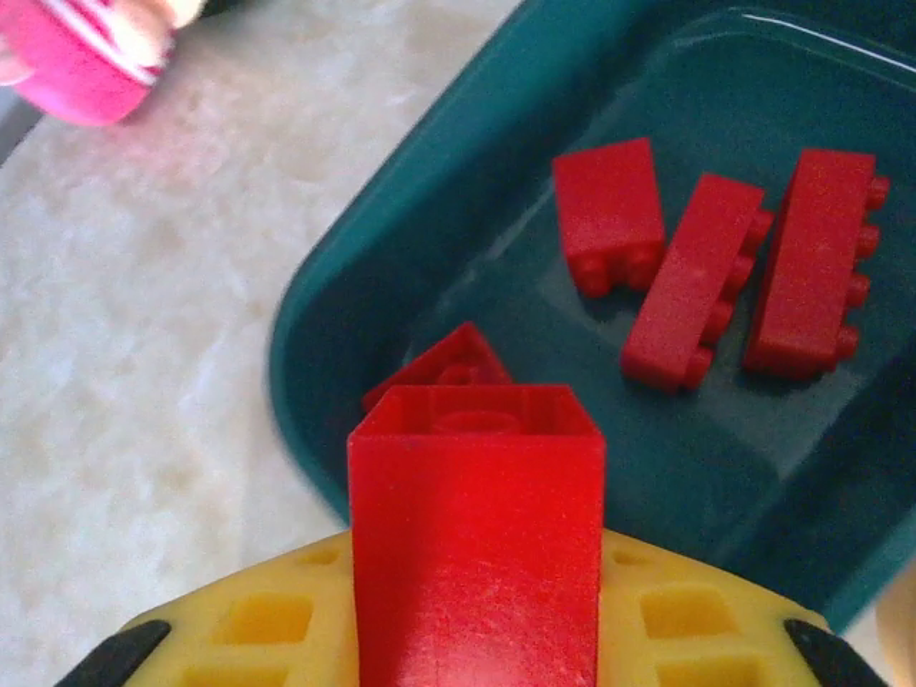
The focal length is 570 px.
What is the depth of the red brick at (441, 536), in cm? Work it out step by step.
Physical size ≈ 2.8 cm
Edges: (352, 536), (601, 536)
Size in pixels = 601 − 352 = 249 px
Distance = focal length × physical size ÷ size in pixels = 570 × 2.8 ÷ 249 = 6.4 cm
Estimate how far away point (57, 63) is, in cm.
28.5
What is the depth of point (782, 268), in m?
0.162
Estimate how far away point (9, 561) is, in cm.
27.1
